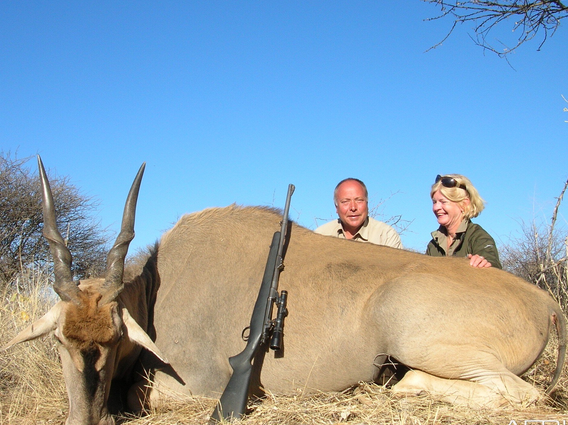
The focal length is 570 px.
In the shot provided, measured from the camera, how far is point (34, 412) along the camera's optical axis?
4.26m

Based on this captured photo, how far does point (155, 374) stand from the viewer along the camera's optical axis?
4.30 m

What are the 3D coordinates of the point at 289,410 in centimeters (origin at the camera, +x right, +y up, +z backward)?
(3, -122, -358)

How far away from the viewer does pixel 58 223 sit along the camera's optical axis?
12221 mm

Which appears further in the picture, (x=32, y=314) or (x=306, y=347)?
(x=32, y=314)

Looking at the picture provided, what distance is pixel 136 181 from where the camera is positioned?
13.4 ft

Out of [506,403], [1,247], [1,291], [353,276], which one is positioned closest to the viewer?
[506,403]

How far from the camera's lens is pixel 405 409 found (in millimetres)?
3383

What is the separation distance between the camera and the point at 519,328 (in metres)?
3.81

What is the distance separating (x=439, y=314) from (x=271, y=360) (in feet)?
3.96

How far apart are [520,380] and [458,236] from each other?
207cm

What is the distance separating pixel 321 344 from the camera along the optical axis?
3993 millimetres

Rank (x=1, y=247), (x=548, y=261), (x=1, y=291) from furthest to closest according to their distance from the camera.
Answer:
(x=1, y=247) → (x=1, y=291) → (x=548, y=261)

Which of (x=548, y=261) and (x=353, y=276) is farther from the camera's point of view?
(x=548, y=261)

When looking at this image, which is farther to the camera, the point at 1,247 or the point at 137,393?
the point at 1,247

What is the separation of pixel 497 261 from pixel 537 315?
3.27 ft

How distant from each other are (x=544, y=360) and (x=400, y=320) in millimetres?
2148

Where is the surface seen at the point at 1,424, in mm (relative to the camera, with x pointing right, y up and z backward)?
(-1963, -1474, -4062)

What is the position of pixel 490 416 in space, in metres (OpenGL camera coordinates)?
(1.17, -1.15, -3.25)

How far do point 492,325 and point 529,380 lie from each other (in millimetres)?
1168

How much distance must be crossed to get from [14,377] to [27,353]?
0.74ft

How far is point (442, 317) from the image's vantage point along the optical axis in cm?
376

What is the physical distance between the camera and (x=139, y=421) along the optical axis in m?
4.00
